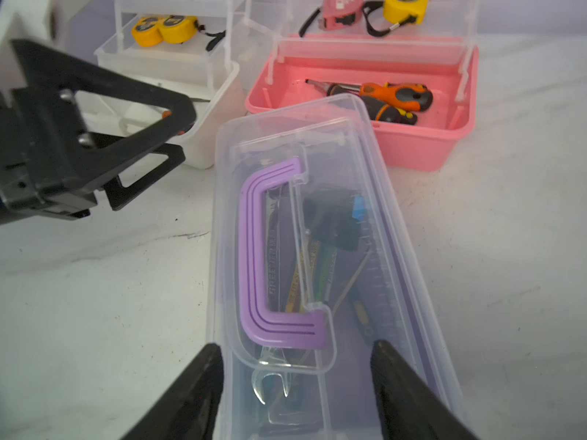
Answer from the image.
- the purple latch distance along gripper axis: 46mm
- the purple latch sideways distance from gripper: left by 13mm
